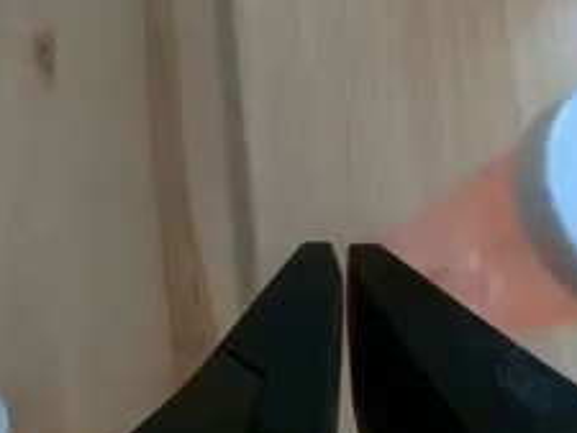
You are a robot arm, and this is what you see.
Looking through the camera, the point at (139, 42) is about 12.2 inches away.
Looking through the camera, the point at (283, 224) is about 5.7 inches away.
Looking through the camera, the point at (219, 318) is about 11.4 inches away.
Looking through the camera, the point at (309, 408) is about 2.6 inches away.
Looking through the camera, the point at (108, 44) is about 12.1 inches away.
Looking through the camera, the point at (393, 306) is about 3.4 inches away.
